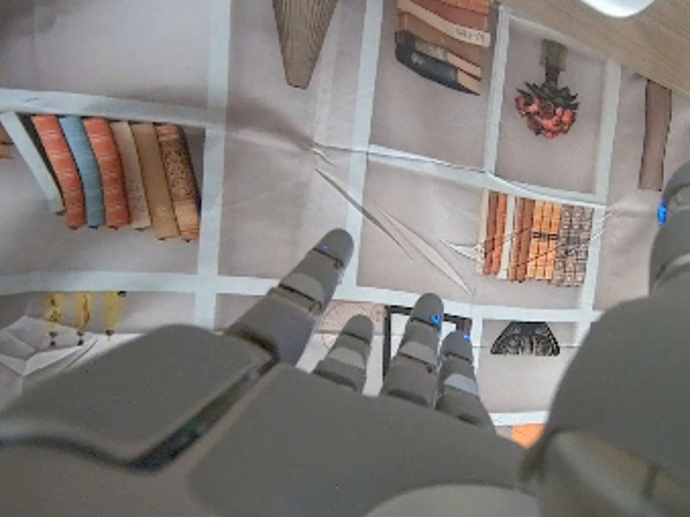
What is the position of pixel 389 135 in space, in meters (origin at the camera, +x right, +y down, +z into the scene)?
(0.056, -0.130, 0.533)

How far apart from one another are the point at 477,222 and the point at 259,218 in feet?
0.844

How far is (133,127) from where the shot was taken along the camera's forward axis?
50.2 cm

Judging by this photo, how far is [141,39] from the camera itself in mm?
490

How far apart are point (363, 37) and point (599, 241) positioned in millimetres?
403

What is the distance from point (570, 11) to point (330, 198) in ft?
1.147

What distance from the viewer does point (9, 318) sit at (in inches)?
18.93

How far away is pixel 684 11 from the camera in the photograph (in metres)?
0.441

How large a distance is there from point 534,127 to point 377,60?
0.721 feet

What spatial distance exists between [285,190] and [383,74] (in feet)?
0.528

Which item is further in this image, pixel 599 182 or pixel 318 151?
pixel 599 182

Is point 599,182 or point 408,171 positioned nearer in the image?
point 408,171

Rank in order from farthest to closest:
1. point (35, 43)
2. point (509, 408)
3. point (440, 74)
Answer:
point (509, 408) > point (440, 74) > point (35, 43)

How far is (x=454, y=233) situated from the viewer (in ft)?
1.814

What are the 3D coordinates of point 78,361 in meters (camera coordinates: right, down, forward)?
(-0.237, 0.090, 0.478)

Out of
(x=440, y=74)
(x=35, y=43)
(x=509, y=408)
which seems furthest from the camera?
(x=509, y=408)

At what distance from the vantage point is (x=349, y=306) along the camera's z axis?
0.547 metres

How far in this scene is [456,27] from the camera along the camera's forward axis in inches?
21.44

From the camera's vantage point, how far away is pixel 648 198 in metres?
0.609

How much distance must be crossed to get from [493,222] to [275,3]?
12.90 inches

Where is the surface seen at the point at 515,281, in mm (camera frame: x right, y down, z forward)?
(232, 29, 580)

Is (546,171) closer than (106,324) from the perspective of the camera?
No

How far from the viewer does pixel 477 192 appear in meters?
0.556
